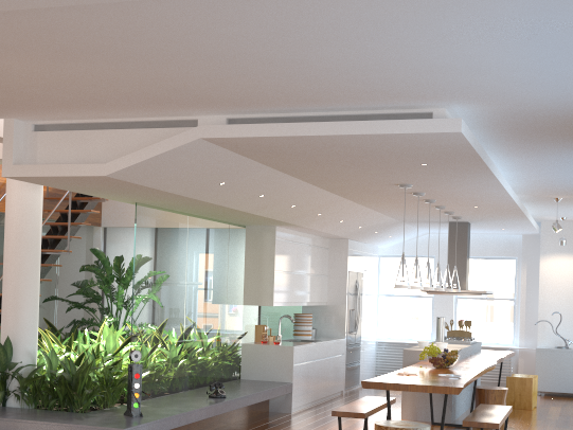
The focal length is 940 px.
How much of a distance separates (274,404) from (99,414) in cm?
375

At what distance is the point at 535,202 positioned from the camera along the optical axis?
12.1 m

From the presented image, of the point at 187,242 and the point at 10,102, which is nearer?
the point at 10,102

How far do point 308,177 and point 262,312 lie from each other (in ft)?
13.0

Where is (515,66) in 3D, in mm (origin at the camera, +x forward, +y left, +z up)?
(5050, -1206, 781)

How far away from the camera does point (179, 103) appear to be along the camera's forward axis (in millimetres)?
6312

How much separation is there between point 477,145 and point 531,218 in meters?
6.41

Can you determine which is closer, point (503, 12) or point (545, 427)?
point (503, 12)

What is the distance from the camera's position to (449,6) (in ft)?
13.3

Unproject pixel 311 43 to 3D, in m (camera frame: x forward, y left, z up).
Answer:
(4.72, -0.12, 0.84)

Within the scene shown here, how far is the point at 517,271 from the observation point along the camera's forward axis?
50.9ft

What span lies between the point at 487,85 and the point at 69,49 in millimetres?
2368

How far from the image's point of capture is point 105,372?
27.9 feet

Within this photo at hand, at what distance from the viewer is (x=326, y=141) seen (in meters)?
6.57

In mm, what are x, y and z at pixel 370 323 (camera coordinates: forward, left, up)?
(15182, -1356, -1762)

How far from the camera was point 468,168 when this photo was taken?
25.4 feet

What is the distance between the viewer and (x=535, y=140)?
24.1ft

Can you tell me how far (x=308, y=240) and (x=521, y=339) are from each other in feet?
15.2

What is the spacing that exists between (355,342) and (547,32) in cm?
1010

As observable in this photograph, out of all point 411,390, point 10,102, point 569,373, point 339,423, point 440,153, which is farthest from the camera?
point 569,373

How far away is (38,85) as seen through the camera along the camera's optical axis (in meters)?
5.87

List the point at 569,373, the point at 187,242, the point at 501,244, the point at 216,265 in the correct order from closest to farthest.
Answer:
1. the point at 187,242
2. the point at 216,265
3. the point at 569,373
4. the point at 501,244

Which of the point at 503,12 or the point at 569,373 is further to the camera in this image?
the point at 569,373
